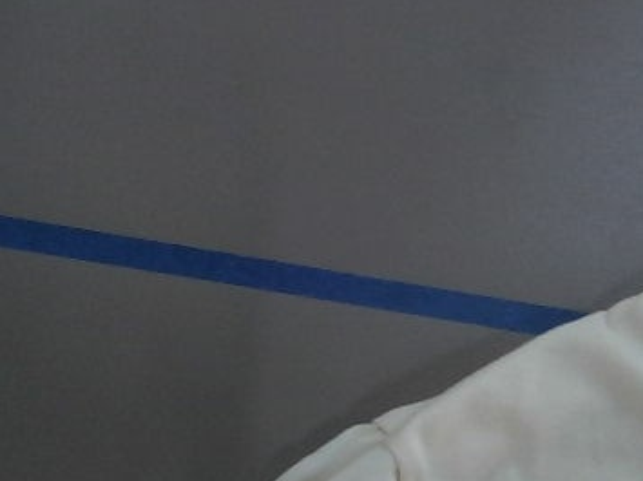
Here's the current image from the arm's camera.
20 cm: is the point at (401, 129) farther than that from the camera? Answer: Yes.
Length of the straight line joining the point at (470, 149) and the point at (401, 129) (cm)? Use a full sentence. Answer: The point at (470, 149) and the point at (401, 129) are 2.4 cm apart.
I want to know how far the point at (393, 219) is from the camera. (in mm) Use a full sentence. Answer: The depth of the point at (393, 219) is 275 mm.
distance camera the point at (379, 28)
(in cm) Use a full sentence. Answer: The point at (379, 28) is at a depth of 29.8 cm.
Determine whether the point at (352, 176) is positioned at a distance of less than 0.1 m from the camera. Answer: No.
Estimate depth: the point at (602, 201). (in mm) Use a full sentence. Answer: The camera sees the point at (602, 201) at a depth of 286 mm.
